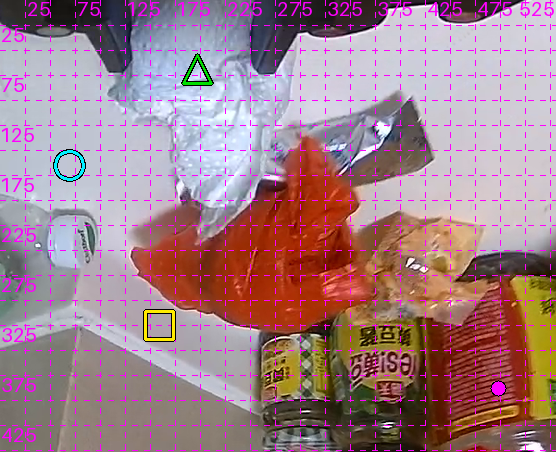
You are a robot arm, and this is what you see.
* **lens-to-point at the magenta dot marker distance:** 34.9 cm
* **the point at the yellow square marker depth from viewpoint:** 41.5 cm
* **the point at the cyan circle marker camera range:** 33.2 cm
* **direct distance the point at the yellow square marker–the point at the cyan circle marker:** 13.8 cm
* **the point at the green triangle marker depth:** 13.9 cm
